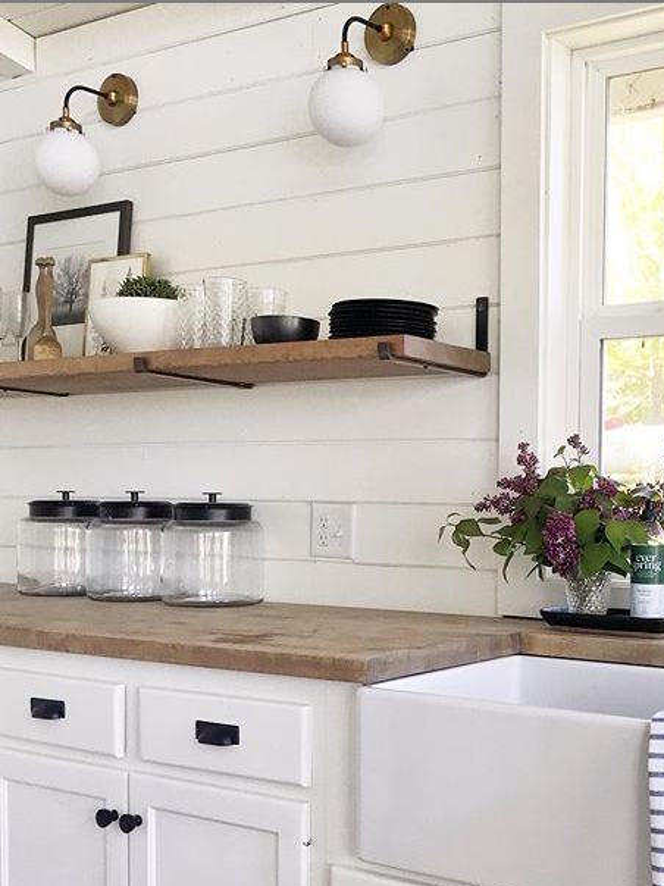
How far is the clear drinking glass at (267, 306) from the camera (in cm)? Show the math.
Edges: (252, 286), (252, 343)
Real span: about 12.0 cm
Span in pixels = 343 - 286 = 57 px
Focal length: about 1130 px
Depth = focal length * real span / span in pixels = 1130 * 12.0 / 57 = 237.9 cm
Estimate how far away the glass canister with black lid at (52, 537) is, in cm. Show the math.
Edges: (61, 491), (61, 597)
Real span: about 25.4 cm
Span in pixels = 597 - 491 = 106 px
Depth = focal length * real span / span in pixels = 1130 * 25.4 / 106 = 270.8 cm
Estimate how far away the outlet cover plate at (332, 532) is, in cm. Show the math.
Edges: (332, 503), (332, 560)
Real span: about 12.5 cm
Span in pixels = 560 - 503 = 57 px
Depth = focal length * real span / span in pixels = 1130 * 12.5 / 57 = 247.8 cm
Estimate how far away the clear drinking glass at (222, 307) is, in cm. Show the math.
Edges: (224, 277), (224, 346)
Real span: about 14.6 cm
Span in pixels = 346 - 277 = 69 px
Depth = focal length * real span / span in pixels = 1130 * 14.6 / 69 = 239.1 cm
